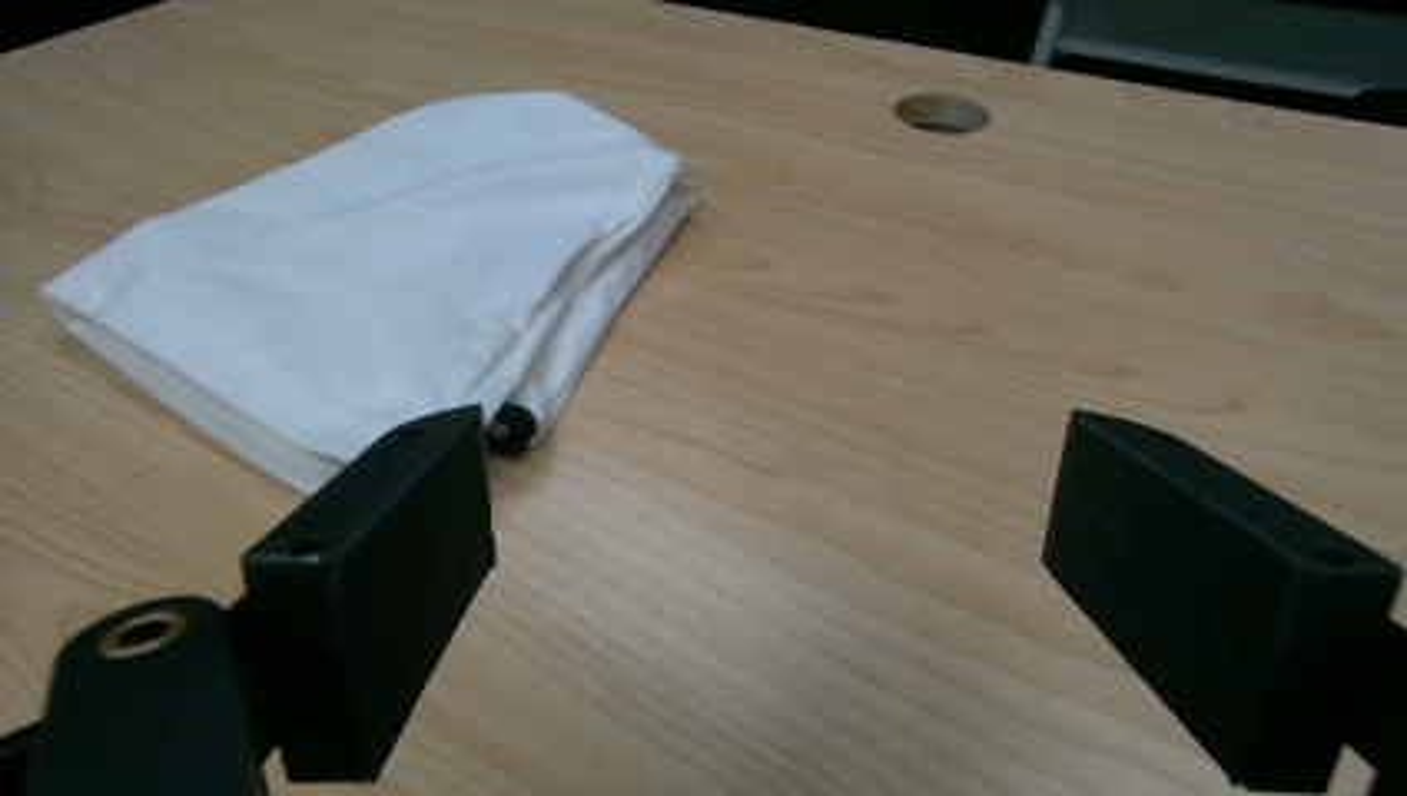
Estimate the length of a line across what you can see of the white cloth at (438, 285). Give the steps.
Physical size: about 20.3 cm
Edges: (166, 401), (692, 179)
Size in the image = sqrt((692 - 166)^2 + (401 - 179)^2) = 571 px
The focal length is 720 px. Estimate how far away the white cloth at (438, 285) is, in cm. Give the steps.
Distance = focal length * physical size / size in the image = 720 * 20.3 / 571 = 25.6 cm
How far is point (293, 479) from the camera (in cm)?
21.2
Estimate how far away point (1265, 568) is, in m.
0.066
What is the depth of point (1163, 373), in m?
0.242
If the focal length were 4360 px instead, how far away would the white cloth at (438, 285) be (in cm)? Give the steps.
Distance = focal length * physical size / size in the image = 4360 * 20.3 / 571 = 155.0 cm
